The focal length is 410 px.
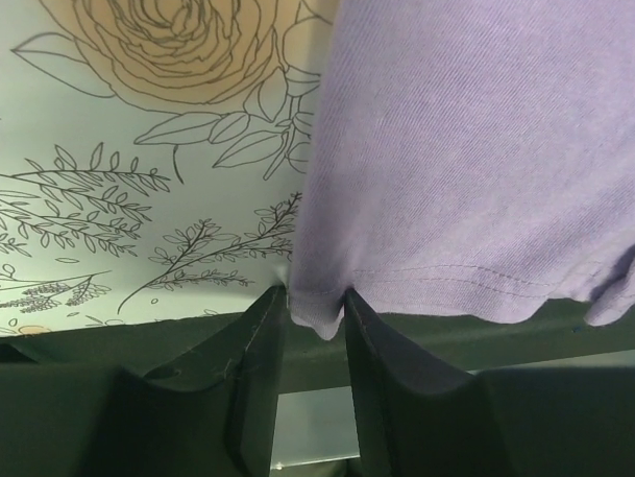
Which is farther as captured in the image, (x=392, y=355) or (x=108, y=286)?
(x=108, y=286)

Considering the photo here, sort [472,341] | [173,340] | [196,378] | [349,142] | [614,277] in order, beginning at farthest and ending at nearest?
[472,341] → [173,340] → [614,277] → [349,142] → [196,378]

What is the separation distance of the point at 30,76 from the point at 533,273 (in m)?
0.15

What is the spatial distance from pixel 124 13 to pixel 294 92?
0.03 metres

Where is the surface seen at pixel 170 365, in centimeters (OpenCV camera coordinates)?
(-2.7, 2.4, 7.5)

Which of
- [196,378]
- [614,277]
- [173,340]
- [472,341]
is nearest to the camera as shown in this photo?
[196,378]

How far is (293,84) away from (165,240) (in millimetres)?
61

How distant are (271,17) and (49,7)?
0.114 feet

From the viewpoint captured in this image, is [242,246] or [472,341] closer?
[242,246]

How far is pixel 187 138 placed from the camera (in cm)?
8.8

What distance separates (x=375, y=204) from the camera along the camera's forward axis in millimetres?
110

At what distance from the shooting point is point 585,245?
131mm

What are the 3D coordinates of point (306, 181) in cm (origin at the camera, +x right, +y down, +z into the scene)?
(-0.3, -1.4, 10.2)

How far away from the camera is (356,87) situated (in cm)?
8.1

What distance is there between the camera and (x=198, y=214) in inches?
4.29

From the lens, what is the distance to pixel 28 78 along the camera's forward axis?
72 mm

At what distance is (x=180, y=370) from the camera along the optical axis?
0.237 ft

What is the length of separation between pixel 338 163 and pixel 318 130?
0.01 metres

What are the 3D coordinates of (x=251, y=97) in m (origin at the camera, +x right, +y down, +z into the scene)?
(-0.013, -0.028, 0.082)

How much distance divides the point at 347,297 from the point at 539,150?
6.5 centimetres

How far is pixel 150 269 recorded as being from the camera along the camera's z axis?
0.13 metres

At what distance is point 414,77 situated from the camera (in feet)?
0.27

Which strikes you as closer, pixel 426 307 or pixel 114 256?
pixel 114 256
